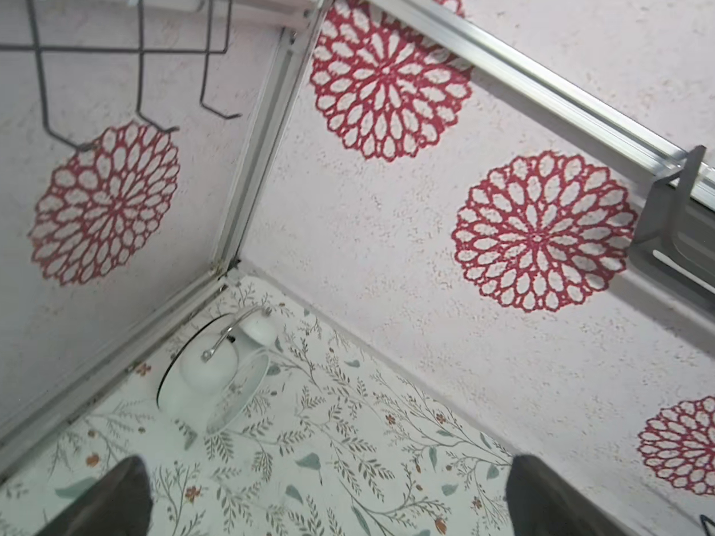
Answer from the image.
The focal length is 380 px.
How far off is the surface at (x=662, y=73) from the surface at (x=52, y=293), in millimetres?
610mm

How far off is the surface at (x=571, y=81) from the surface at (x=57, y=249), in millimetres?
516mm

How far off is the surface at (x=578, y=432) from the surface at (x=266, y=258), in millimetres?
541mm

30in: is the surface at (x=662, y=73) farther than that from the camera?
No

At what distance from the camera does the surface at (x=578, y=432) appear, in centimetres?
59.1cm

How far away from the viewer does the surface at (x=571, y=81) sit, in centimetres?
40.4cm

